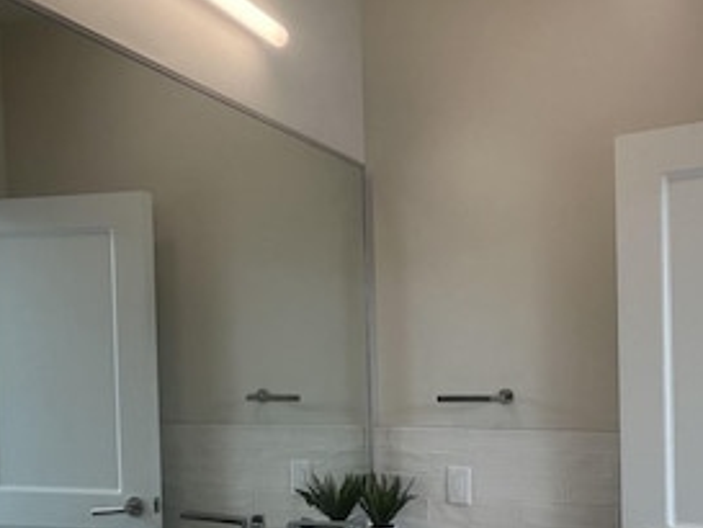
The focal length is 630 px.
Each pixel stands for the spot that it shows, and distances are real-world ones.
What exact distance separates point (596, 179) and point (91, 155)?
1.20 metres

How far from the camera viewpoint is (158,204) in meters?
1.49

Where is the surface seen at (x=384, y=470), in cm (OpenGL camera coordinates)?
(12, -66, -197)

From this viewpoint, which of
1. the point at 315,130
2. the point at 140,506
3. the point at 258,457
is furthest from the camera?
the point at 315,130

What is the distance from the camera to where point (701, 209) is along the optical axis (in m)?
1.45

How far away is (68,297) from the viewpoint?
1279mm

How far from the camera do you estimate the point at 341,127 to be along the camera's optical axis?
206 cm

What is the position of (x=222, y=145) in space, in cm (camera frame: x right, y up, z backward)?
(-27, 26, -167)

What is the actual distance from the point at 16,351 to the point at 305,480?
83 cm

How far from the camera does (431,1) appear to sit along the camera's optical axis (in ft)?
6.85

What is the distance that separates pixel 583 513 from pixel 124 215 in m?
1.34

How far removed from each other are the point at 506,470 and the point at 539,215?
29.9 inches

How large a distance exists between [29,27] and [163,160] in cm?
32

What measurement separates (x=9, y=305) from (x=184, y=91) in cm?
60

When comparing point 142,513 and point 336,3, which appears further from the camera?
point 336,3

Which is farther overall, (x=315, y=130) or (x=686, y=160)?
(x=315, y=130)

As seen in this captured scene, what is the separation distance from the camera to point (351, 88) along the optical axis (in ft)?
6.97

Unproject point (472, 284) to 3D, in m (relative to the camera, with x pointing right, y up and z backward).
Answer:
(0.38, -0.07, -1.89)

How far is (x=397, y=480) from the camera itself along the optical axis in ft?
6.28

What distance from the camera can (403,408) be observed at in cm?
198

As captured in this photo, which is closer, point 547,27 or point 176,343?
point 176,343

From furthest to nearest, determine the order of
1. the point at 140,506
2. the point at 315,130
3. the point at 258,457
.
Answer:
the point at 315,130
the point at 258,457
the point at 140,506

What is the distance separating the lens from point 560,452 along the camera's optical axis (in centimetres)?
168
